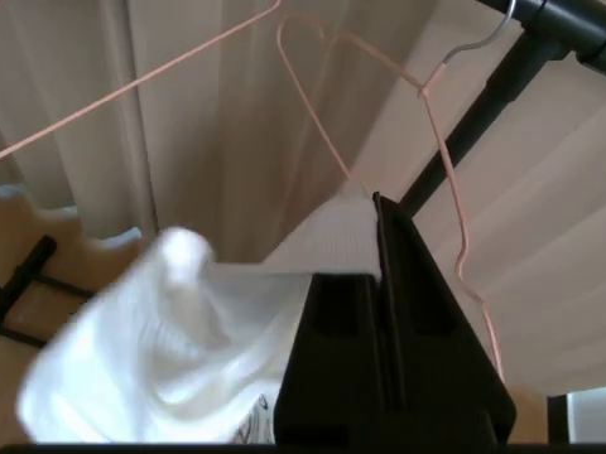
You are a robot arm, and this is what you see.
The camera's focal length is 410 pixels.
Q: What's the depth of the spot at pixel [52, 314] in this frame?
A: 1.2 metres
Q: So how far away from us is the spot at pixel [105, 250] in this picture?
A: 1.3 metres
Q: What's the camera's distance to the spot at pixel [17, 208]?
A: 1.2 metres
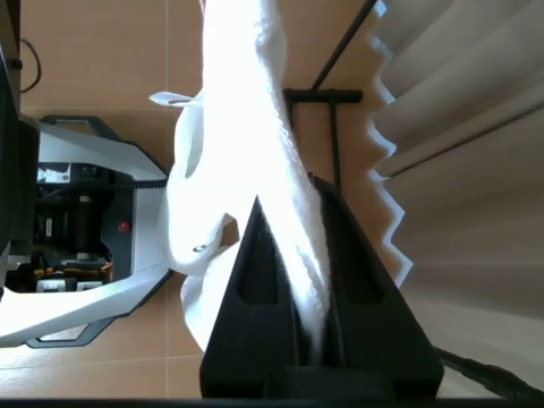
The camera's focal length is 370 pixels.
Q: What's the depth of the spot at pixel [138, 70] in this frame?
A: 1.2 metres
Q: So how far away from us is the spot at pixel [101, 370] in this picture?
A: 1.1 metres
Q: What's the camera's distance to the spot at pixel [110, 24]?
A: 1.2 metres
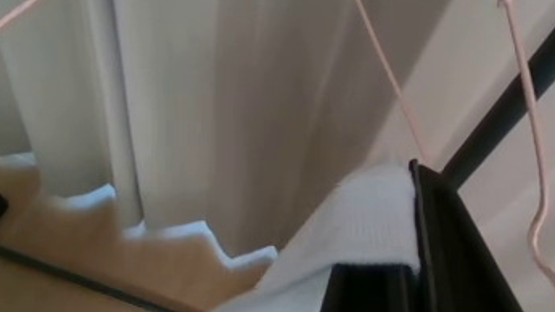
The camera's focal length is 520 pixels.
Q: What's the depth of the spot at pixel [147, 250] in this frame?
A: 1.3 metres
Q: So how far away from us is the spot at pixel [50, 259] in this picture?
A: 1.2 metres
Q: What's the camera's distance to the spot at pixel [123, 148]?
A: 1.1 metres
